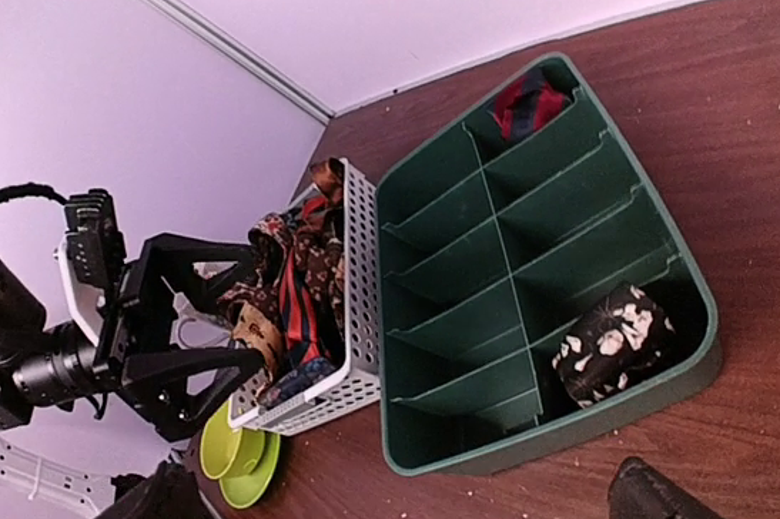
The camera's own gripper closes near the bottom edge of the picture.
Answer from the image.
Input: Side of the green divided tray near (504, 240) with respect to the end effector: left or right?
Output: Right
Input: Compute the distance between the fingertips and the white basket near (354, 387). Measure in inches.
Output: 13.7in
Input: Looking down the gripper's axis, how far ahead of the tips is the green divided tray (inches)?
Output: 10.5in
